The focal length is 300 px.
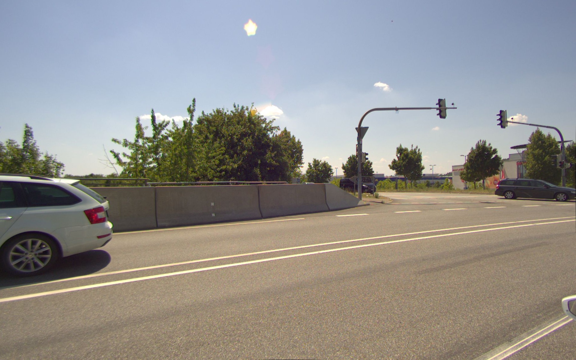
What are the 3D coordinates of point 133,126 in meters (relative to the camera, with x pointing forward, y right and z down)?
(12.39, -6.59, -2.23)

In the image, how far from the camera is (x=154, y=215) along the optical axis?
8.69 metres

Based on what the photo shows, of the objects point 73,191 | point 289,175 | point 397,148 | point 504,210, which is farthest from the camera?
point 397,148

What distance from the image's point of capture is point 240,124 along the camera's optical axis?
65.8 ft

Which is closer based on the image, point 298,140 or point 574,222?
point 574,222

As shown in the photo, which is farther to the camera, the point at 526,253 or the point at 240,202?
the point at 240,202

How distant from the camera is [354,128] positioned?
61.0 feet

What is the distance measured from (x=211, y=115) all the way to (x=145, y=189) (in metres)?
12.6

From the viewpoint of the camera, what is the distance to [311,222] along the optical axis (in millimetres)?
8963

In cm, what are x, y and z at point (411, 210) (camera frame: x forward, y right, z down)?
(1199, 491, 112)

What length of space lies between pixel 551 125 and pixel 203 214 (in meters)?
29.7

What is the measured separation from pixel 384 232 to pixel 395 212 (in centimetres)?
422

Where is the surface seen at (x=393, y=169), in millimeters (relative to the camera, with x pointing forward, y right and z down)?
(56117, 19601, -2294)

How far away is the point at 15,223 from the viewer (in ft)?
14.0

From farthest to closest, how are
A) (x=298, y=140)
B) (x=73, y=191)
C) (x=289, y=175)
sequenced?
(x=298, y=140), (x=289, y=175), (x=73, y=191)

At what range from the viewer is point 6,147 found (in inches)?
430

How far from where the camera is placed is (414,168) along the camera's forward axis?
203 feet

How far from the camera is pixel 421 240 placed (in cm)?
665

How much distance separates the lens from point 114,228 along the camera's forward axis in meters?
5.00

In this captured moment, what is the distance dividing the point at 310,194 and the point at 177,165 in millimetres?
6289

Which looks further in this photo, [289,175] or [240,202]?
[289,175]

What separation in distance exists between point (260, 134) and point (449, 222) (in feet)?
44.1

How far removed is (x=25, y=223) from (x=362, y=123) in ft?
55.6
